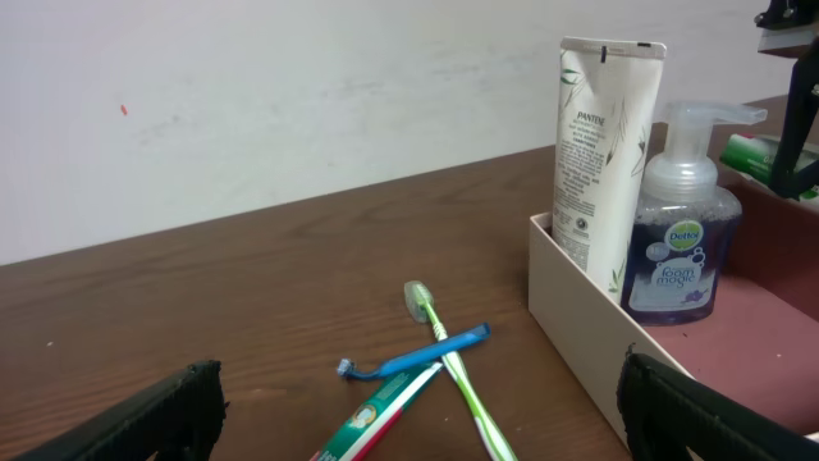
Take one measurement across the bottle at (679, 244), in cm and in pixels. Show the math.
Actual size ≈ 16.3 cm
Opposite edges: (660, 324), (715, 104)
Size in pixels = √((715 - 660)² + (324 - 104)²) = 227 px
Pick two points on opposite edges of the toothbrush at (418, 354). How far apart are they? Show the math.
Actual size ≈ 11.7 cm
Opposite edges: (339, 374), (486, 337)
Size in pixels = √((486 - 339)² + (374 - 337)²) = 152 px
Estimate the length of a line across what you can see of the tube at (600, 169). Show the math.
Actual size ≈ 5.3 cm
Opposite edges: (555, 167), (641, 172)
Size in pixels = √((641 - 555)² + (172 - 167)²) = 86 px
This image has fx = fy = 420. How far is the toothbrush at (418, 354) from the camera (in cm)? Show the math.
Distance from the camera = focal length · actual size / size in pixels = 420 · 11.7 / 152 = 32.3 cm
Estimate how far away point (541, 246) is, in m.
0.302
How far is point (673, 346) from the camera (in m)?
0.303
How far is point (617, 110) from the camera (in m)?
0.223
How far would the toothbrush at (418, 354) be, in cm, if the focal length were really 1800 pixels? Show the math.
Distance from the camera = focal length · actual size / size in pixels = 1800 · 11.7 / 152 = 138.6 cm
